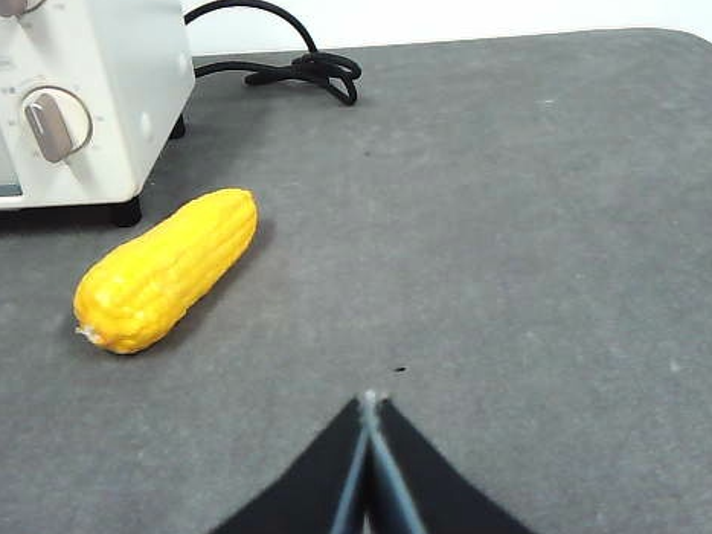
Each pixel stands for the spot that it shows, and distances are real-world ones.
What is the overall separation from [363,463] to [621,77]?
61.0cm

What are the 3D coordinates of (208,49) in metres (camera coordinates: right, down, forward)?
(-0.160, -0.235, 0.756)

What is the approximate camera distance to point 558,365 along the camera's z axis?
311 mm

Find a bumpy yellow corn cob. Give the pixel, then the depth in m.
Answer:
(166,267), 0.330 m

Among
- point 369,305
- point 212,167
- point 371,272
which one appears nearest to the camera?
point 369,305

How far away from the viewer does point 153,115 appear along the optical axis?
44.5cm

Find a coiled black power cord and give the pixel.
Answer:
[308,67]

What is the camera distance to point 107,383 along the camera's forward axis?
315 mm

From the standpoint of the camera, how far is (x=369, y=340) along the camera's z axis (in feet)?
1.088

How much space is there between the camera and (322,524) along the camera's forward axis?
0.083 metres

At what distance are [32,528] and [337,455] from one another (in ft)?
0.657

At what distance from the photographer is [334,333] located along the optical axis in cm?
33.8

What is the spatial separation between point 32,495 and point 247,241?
17.5 cm

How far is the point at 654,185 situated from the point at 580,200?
56mm

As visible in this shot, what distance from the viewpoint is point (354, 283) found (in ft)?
1.228

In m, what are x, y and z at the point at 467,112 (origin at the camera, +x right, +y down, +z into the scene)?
(0.094, -0.131, 0.580)

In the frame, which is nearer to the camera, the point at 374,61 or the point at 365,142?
the point at 365,142

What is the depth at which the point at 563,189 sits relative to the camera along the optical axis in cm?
45.2

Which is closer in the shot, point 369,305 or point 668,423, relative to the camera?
point 668,423

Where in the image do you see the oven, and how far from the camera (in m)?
[28, 54], 0.357 m
